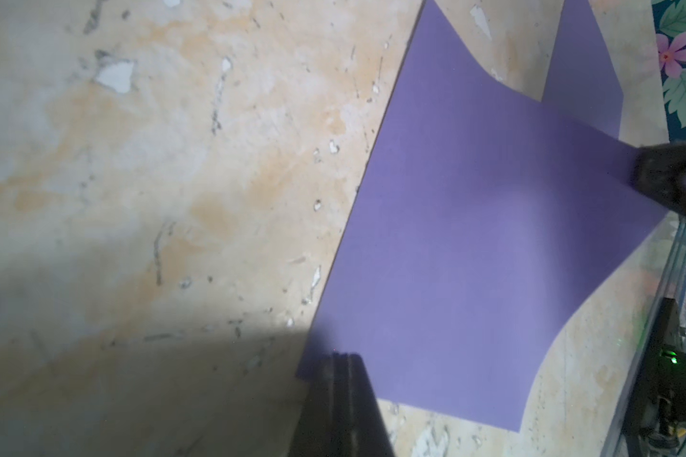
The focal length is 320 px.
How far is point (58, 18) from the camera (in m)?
0.067
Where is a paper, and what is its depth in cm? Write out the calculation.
Location: (498, 216)
Edges: (438, 411), (545, 105)
Size in the image = √((545 - 438)² + (411 - 105)²) = 324 px
Physical size ≈ 16.4 cm
Distance = focal length × physical size / size in the image = 320 × 16.4 / 324 = 16.2 cm
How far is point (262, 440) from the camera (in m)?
0.086
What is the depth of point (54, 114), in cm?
6.6
